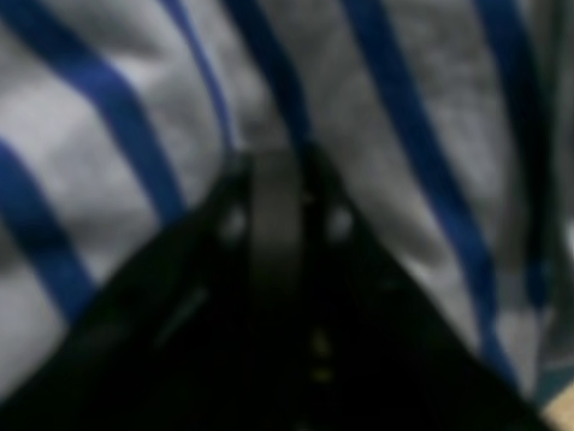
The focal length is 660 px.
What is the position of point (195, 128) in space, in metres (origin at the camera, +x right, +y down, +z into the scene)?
(-0.017, -0.016, 0.121)

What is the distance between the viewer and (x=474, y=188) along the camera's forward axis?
0.129 meters

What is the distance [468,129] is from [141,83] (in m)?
0.062

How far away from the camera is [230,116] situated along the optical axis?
0.125 meters

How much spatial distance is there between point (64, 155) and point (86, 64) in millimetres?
18

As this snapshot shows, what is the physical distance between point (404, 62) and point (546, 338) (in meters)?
0.064

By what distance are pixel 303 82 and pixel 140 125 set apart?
0.106ft

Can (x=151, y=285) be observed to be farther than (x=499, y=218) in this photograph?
No

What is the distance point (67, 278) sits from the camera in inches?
4.60

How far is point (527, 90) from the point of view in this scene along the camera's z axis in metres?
0.127

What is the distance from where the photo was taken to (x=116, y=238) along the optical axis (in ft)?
0.388

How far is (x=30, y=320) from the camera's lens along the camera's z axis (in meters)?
0.116

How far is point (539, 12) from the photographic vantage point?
12.5 cm

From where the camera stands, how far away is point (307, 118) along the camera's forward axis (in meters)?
0.127

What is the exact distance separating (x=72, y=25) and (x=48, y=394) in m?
0.077

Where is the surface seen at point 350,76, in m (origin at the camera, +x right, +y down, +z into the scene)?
(0.012, -0.026, 0.125)

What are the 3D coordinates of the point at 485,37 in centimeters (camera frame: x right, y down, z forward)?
(3.7, -3.3, 12.5)

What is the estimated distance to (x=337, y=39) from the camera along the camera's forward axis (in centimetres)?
12.5

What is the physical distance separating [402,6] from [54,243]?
76 mm
